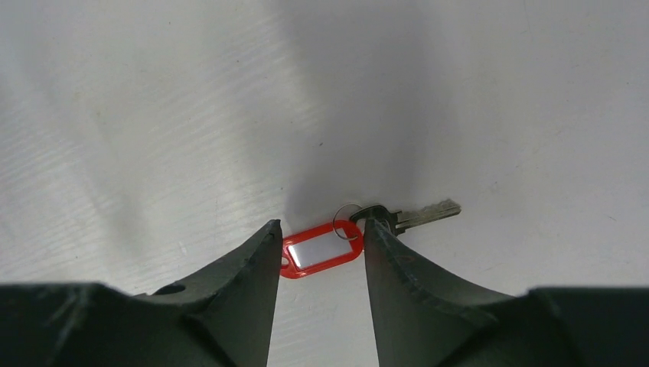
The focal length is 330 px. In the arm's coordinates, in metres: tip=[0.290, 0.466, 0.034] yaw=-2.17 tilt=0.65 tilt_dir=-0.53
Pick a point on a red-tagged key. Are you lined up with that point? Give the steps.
Red-tagged key: at (316, 251)
Spot straight below the gripper: (323, 216)
Gap right in the picture ≈ -0.004 m
Gap up in the picture ≈ -0.019 m
Picture right, in the arm's axes = (cos(yaw), sin(yaw)) = (cos(-2.17), sin(-2.17)) = (-0.564, -0.826)
Picture up, in the arm's axes = (-sin(yaw), cos(yaw)) = (0.826, -0.564)
Move = gap right · picture right + gap up · picture up = -0.004 · (-0.564, -0.826) + (-0.019) · (0.826, -0.564) = (-0.013, 0.014) m
Target = tip + move = (0.290, 0.466) + (-0.013, 0.014) = (0.277, 0.480) m
Distance to move = √((-0.013)² + 0.014²) = 0.019 m
Lined up (within 0.02 m)? 0.019 < 0.02, so yes
